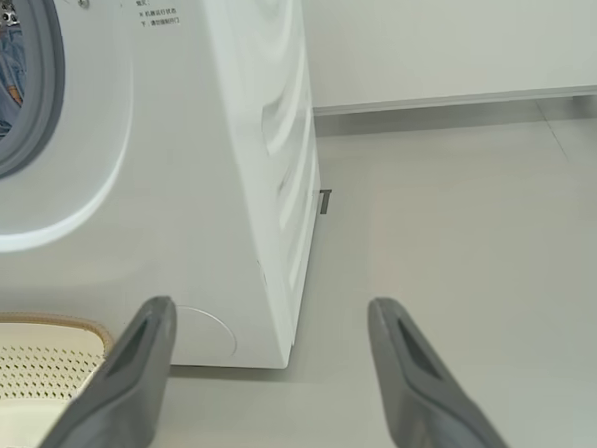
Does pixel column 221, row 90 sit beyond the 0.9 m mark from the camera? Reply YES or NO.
NO
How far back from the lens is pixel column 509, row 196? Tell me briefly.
About 0.900 m from the camera.
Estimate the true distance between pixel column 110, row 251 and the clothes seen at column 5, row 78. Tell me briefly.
Roughly 0.226 m in a straight line.
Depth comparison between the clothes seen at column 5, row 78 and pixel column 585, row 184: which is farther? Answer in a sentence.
Pixel column 585, row 184 lies farther out.
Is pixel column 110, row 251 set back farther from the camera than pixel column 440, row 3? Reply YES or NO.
NO
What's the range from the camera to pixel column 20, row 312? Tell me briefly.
Estimated at 0.549 m.
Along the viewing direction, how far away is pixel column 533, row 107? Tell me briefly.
Around 1.162 m.
